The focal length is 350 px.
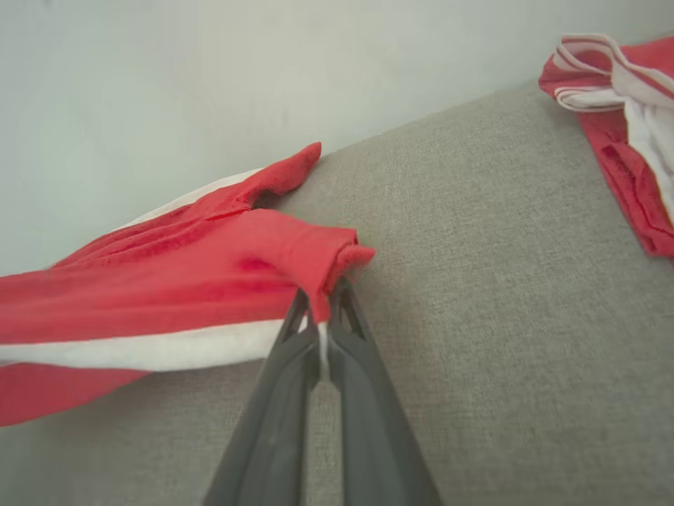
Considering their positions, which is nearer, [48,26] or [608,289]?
[608,289]

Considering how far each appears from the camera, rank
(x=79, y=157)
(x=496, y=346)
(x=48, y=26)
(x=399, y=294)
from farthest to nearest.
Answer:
(x=79, y=157) > (x=48, y=26) > (x=399, y=294) > (x=496, y=346)

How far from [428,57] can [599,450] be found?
1.391ft

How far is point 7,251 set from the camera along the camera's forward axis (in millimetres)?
706

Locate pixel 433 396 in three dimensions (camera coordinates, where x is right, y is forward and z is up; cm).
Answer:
(4.0, 14.1, -6.0)

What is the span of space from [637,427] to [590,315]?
0.145 feet

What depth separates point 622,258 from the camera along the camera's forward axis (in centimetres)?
14.7

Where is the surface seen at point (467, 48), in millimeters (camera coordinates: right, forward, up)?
(147, 404, 231)

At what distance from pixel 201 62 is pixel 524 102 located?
1.230 ft

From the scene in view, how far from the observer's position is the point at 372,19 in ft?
1.302

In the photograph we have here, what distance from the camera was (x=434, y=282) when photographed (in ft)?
0.590

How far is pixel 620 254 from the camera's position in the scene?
14.8cm

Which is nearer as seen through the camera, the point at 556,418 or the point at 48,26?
the point at 556,418

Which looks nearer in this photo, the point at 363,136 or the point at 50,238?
the point at 363,136

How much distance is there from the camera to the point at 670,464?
0.097 metres

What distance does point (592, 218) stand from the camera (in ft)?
0.547

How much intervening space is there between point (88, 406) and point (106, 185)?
457 millimetres

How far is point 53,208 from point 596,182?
782mm

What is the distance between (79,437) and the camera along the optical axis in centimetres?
21.3

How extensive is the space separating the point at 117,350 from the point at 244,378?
0.211 feet

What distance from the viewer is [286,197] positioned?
33.1 cm

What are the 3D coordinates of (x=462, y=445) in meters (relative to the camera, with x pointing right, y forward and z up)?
(0.047, 0.125, -0.073)

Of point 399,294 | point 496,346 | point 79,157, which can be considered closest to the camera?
point 496,346
